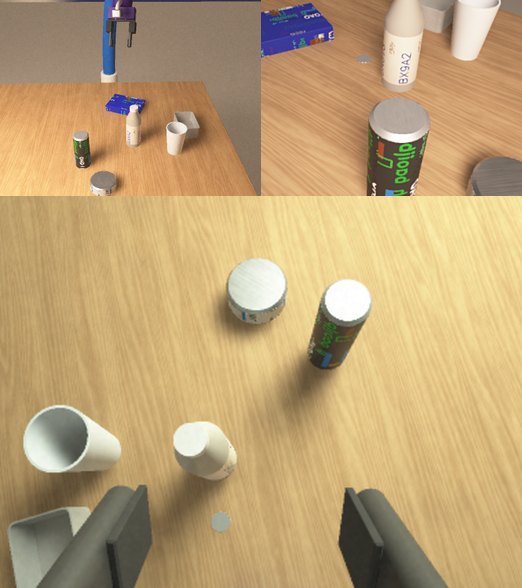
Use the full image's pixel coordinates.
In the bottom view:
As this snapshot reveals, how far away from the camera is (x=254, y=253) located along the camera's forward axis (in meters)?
0.56

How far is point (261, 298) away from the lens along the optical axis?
1.632 ft

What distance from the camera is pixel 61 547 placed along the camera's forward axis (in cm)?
43.1

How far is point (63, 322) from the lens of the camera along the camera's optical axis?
0.53 meters

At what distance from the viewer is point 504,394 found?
0.49 metres

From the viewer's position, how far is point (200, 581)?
1.373 feet

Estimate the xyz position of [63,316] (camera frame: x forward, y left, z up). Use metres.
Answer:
(0.535, 0.295, 0.108)

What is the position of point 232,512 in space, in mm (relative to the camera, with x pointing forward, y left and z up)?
(444, 40, -161)

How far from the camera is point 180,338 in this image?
52.1cm

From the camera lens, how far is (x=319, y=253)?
55.8 centimetres

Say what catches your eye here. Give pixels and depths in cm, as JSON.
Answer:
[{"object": "coin", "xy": [220, 521], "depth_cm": 43.9}, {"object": "can", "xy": [337, 323], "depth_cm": 37.8}, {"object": "cup", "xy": [67, 439], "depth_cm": 43.5}, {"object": "bottle", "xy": [196, 445], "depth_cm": 30.6}, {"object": "tray", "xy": [41, 544], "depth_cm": 43.2}]
